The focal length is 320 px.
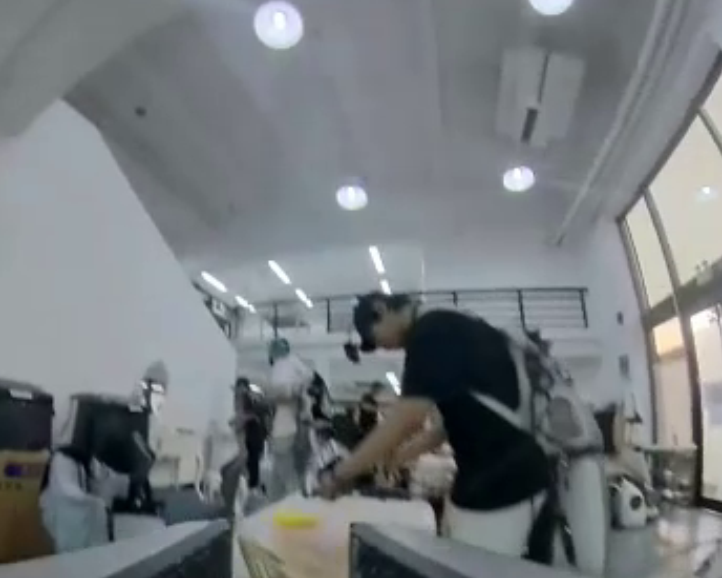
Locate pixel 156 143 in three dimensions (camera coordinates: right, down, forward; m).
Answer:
(-3.652, -2.956, 5.224)

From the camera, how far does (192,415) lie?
335.6 cm

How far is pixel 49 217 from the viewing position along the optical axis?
6.038ft

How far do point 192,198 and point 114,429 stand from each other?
20.334ft

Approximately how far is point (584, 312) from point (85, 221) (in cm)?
734.6

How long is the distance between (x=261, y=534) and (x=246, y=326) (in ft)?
22.53

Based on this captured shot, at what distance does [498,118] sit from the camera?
4673mm

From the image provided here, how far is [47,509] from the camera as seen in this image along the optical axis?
699 millimetres

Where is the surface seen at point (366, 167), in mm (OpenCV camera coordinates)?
(141, -2331, 6231)

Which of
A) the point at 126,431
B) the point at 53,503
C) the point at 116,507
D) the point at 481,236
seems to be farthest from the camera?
the point at 481,236

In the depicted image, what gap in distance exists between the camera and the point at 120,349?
8.077 ft

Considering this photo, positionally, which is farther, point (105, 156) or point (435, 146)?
point (435, 146)

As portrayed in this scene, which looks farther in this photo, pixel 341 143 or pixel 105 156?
pixel 341 143

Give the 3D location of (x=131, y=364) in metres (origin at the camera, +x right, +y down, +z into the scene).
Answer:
(-2.268, 0.659, 2.565)

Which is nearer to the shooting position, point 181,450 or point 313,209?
point 181,450

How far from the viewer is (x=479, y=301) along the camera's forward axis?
6.33 metres

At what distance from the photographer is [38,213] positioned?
1.73 metres

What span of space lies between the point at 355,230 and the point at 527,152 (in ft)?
12.69

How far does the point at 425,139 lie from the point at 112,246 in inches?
200.53

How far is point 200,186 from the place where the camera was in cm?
635.7

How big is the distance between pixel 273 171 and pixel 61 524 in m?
6.51

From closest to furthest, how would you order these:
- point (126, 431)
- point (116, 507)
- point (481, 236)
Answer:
point (116, 507) → point (126, 431) → point (481, 236)

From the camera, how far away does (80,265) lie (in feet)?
7.00
